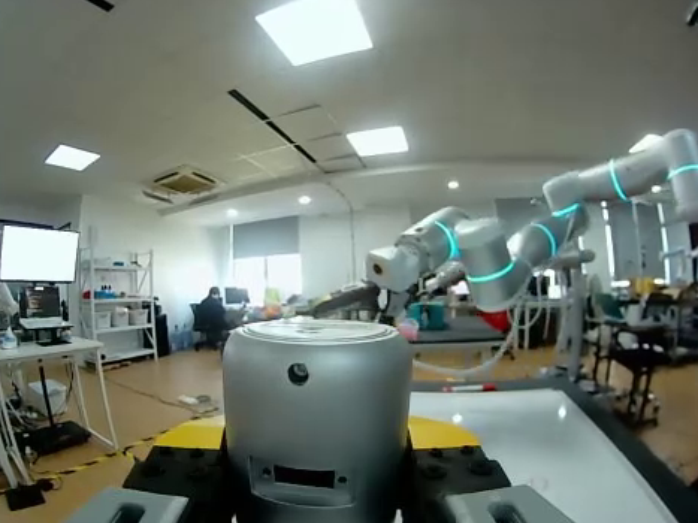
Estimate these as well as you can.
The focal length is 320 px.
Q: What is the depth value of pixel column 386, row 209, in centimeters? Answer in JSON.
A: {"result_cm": 522.7}
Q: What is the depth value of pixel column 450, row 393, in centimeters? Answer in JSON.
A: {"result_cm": 68.0}
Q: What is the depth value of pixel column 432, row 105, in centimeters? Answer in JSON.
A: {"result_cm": 262.5}
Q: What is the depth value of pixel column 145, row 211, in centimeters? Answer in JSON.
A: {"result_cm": 446.5}
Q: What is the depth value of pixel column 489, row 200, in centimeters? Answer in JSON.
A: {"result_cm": 507.9}
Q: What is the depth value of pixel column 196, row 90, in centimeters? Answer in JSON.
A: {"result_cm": 207.1}
